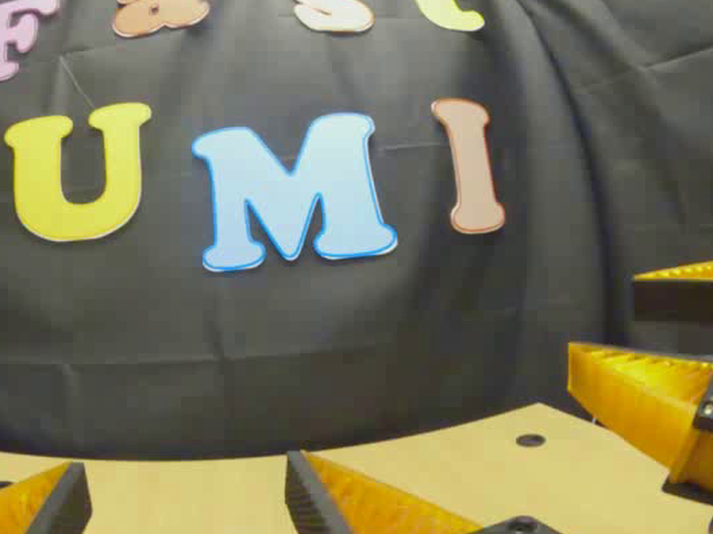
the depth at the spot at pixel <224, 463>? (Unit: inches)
27.4 in
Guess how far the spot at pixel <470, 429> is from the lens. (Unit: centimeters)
83.3 cm
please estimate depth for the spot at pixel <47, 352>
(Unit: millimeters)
733 mm
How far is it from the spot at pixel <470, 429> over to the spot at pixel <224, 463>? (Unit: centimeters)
50.0 cm
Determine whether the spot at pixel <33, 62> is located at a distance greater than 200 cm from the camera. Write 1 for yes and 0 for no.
0
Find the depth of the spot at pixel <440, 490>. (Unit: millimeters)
596 mm
